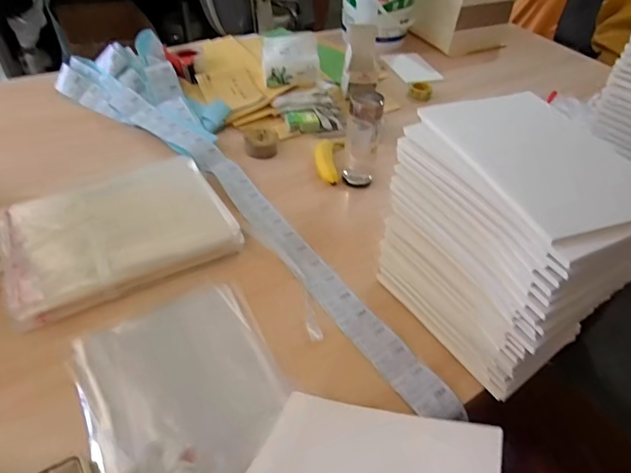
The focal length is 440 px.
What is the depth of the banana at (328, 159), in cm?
93.5
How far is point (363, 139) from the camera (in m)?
0.836
